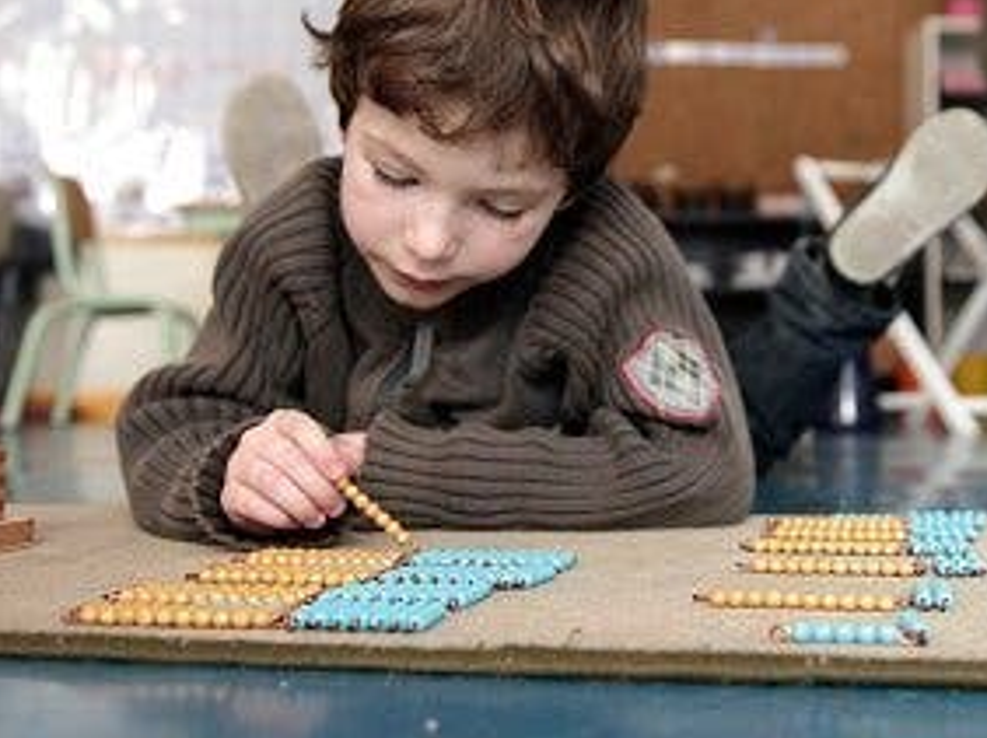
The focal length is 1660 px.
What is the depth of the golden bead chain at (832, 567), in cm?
87.3
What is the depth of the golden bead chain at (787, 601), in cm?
75.7
